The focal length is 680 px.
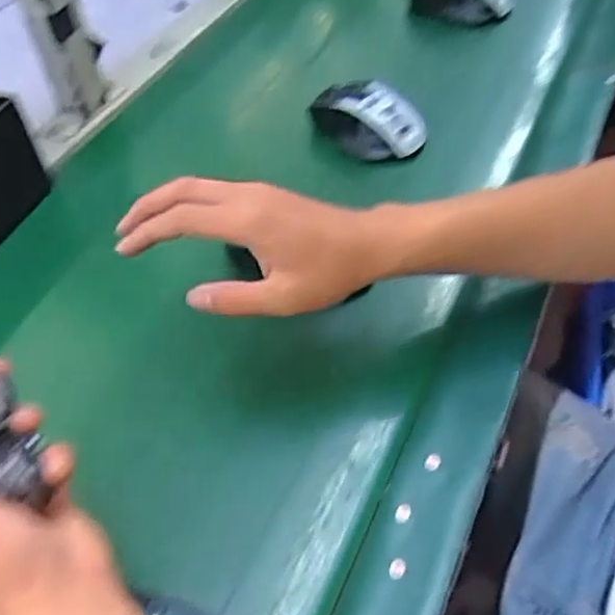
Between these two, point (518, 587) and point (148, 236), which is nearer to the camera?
point (148, 236)

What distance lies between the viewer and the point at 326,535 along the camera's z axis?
380 mm

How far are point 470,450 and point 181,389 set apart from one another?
0.736ft

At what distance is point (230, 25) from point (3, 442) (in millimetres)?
633

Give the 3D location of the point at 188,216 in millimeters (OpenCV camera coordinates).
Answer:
(-68, -52, 390)

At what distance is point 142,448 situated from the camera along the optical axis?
19.78 inches

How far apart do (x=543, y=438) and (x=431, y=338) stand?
14.8 centimetres

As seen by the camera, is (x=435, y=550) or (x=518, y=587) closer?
(x=435, y=550)

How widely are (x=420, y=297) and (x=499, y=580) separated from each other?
0.22m

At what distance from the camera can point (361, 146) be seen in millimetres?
610

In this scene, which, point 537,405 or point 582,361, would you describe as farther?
point 582,361

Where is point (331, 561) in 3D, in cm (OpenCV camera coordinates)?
(1.3, 13.8, 37.0)

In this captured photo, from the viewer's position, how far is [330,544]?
14.81 inches

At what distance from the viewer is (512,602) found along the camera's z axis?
1.636 feet

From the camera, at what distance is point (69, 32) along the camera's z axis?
627 mm

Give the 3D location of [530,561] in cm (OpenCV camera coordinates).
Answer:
(16.8, 19.2, 51.5)

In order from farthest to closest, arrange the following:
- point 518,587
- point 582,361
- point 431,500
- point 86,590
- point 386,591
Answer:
point 582,361 → point 518,587 → point 431,500 → point 386,591 → point 86,590

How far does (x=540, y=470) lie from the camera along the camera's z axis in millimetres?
553

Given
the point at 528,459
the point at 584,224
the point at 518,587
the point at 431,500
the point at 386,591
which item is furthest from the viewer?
the point at 528,459

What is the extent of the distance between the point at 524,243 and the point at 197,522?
11.68 inches

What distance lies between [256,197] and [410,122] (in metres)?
0.28

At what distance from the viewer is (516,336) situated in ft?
1.56

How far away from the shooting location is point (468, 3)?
77.1 centimetres
